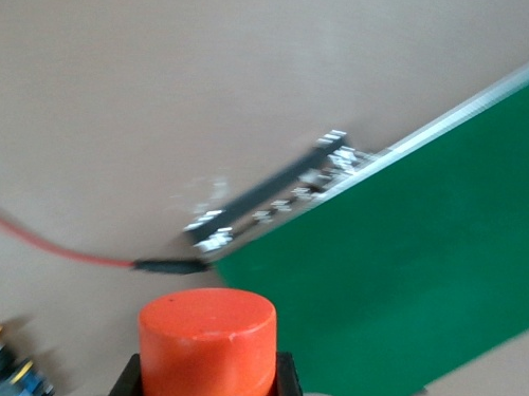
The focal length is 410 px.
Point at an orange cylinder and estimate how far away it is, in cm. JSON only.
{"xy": [207, 339], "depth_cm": 11.9}
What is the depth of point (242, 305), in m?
0.143
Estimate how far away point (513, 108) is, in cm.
24.2
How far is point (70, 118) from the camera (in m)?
0.307
